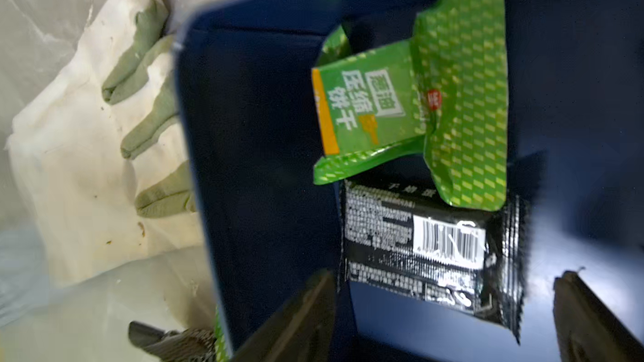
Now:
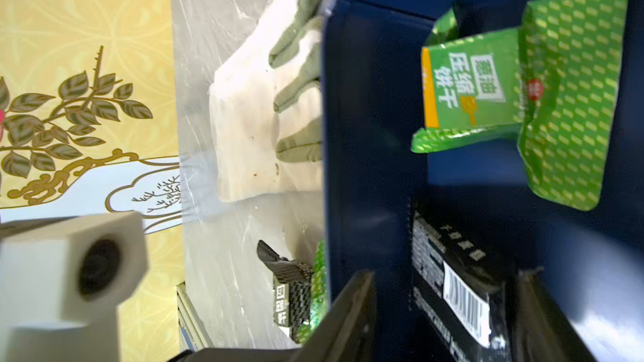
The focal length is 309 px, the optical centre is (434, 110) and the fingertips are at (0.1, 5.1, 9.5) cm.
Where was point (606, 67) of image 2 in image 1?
[495, 70]
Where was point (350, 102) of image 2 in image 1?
[229, 144]
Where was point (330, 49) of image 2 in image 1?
[188, 87]
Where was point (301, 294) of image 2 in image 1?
out of view
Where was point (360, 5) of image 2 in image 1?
[224, 31]
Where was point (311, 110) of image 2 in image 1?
[178, 151]
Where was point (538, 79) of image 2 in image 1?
[435, 89]
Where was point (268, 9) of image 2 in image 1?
[90, 29]
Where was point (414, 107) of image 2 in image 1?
[311, 133]
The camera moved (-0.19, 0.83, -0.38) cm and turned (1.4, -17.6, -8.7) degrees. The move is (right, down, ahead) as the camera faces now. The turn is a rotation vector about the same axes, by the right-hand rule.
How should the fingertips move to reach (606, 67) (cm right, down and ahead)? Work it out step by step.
Match in image 1: (495, 70)
Lens distortion: small
With the camera's turn undone = (495, 70) rotated by (-1.4, 17.6, 8.7) degrees = (609, 92)
Parallax in y = 92 - 67 = 25 px
Pixels from centre = 92 - 110 = -18 px
Depth = (focal length * move down - pixels from centre * move ahead) / parallax = (309 * 0.83 - (-18) * (-0.38)) / 25 = (256.47 - 6.84) / 25 = 249.63 / 25 = 10.0 cm
Right of the camera = (x - centre x) * depth / focal length = (606 - 434) * 10.0 / 309 = 5.6 cm
Down from the camera = (y - centre y) * depth / focal length = (67 - 110) * 10.0 / 309 = -1.4 cm
Offset = (right, down, depth) - fingertips = (5.6, -1.4, 10.0) - (0.1, 5.1, 9.5) = (5.5, -6.5, 0.5) cm
Between the fingers? no
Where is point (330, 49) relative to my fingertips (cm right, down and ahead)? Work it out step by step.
Match in image 1: (188, 87)
Lens distortion: small, but non-square pixels can throw off triangulation
Depth by eye ~ 11.3 cm
Right of the camera = (x - centre x) * depth / focal length = (330 - 434) * 11.3 / 309 = -3.8 cm
Down from the camera = (y - centre y) * depth / focal length = (49 - 110) * 11.3 / 309 = -2.2 cm
Offset = (right, down, depth) - fingertips = (-3.8, -2.2, 11.3) - (0.1, 5.1, 9.5) = (-3.9, -7.3, 1.8) cm
Between the fingers? no
